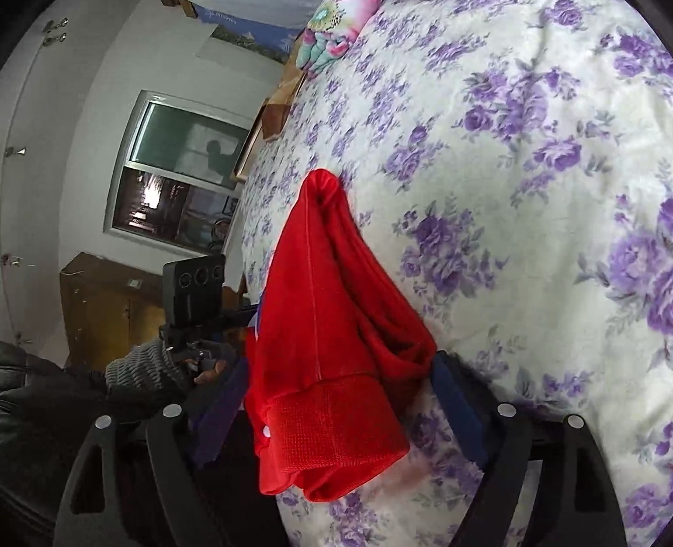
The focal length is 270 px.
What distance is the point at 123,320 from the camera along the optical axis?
1573 mm

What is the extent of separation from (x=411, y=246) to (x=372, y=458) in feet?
0.340

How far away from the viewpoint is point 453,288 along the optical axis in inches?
4.31

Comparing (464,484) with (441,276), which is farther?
(441,276)

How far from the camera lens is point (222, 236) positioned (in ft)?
7.924

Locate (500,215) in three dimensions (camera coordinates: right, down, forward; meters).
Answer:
(0.068, -0.025, 0.096)

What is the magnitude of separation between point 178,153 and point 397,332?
2.247 metres

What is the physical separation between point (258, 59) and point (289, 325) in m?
2.129

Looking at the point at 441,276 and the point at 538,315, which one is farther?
the point at 441,276

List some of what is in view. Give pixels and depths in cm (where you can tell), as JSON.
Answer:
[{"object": "colourful pillow", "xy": [334, 26]}, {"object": "pants", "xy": [331, 336], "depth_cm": 11.7}, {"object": "wooden cabinet", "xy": [107, 310]}]

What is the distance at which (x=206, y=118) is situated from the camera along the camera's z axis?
162.0 centimetres

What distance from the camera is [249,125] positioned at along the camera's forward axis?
172.8cm

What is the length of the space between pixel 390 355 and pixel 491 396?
0.155ft

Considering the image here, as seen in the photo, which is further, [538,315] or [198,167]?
[198,167]

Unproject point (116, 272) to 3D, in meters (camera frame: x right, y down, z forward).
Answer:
(-1.801, -0.032, 1.651)

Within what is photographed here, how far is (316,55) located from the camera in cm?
52.9

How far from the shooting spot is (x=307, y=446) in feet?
0.275

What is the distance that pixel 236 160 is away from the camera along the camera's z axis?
1.909 meters
